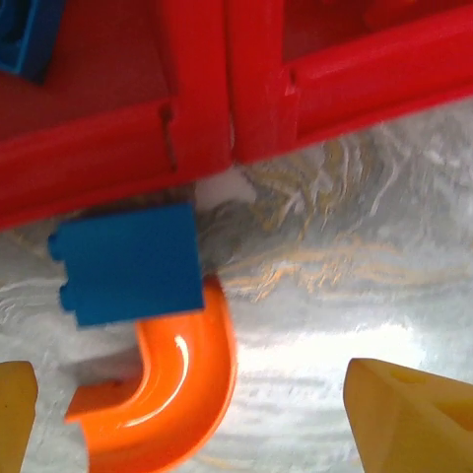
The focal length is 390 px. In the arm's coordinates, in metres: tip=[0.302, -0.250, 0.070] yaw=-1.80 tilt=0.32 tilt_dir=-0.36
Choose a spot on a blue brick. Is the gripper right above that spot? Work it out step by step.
Blue brick: at (127, 261)
Where the gripper would land: (183, 320)
Gap right in the picture ≈ -0.016 m
Gap up in the picture ≈ 0.026 m
Picture right, in the arm's axes = (cos(yaw), sin(yaw)) = (cos(-1.80), sin(-1.80)) = (-0.227, -0.974)
Picture up, in the arm's axes = (-sin(yaw), cos(yaw)) = (0.974, -0.227)
Move = gap right × picture right + gap up × picture up = -0.016 × (-0.227, -0.974) + 0.026 × (0.974, -0.227) = (0.029, 0.010) m
New position = tip + move = (0.302, -0.250) + (0.029, 0.010) = (0.331, -0.240) m
Length of the move = √(0.029² + 0.010²) = 0.031 m
Lined up (within 0.02 m)? 0.031 ≥ 0.02, so no
